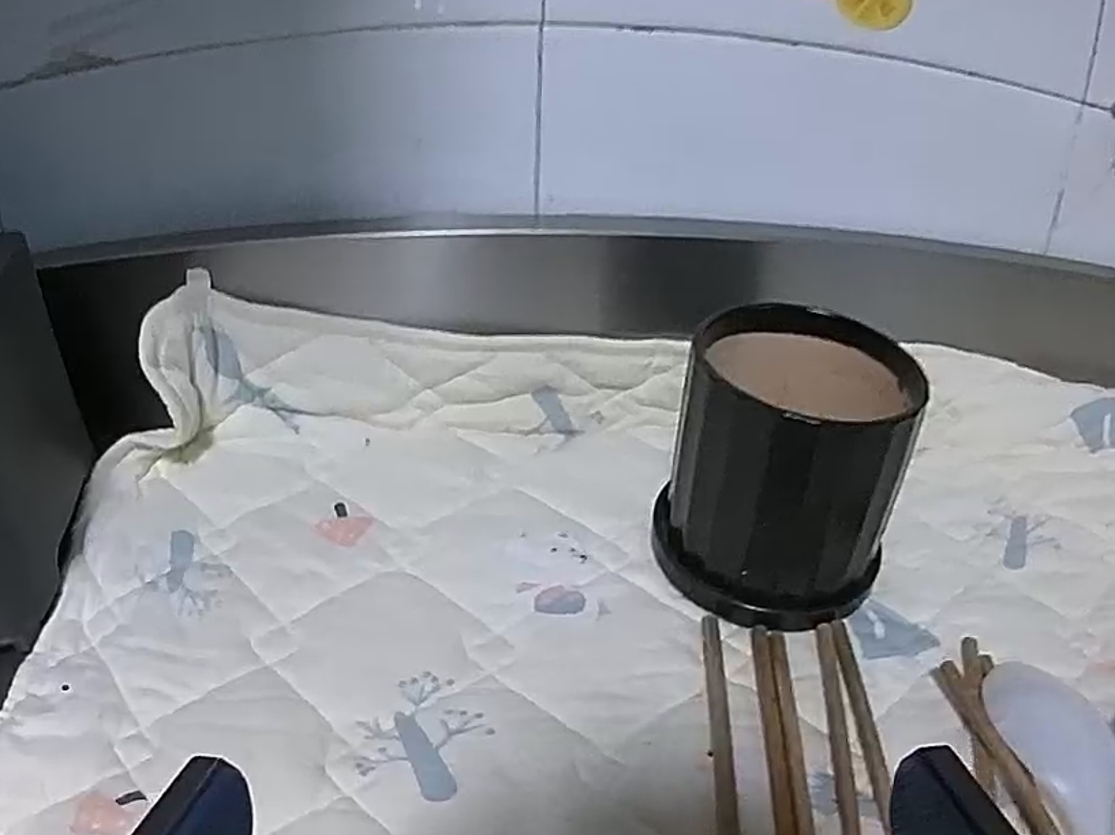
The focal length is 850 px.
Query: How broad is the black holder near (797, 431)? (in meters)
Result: 0.096 m.
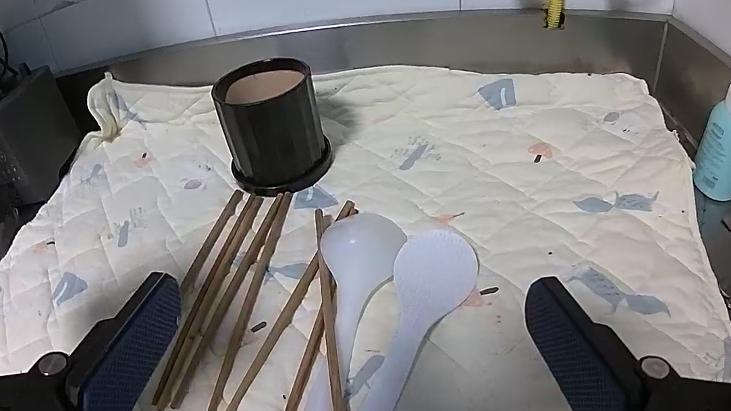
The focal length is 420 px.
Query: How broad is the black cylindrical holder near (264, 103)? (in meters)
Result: 0.095 m.
